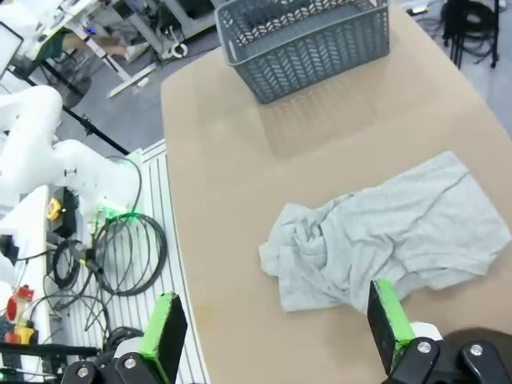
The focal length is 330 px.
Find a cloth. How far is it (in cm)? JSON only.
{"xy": [427, 228], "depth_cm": 42.5}
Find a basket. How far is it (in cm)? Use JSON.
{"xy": [328, 28], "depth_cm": 48.2}
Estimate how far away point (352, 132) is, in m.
0.542
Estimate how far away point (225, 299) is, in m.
0.511
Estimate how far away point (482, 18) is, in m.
1.520
